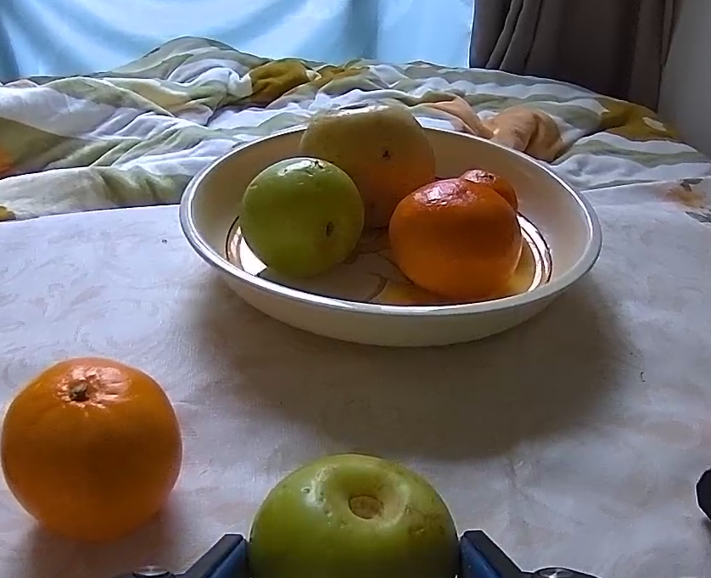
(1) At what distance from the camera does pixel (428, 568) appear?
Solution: around 0.121 m
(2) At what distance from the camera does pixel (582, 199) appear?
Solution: around 0.295 m
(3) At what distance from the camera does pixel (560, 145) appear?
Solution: around 0.902 m
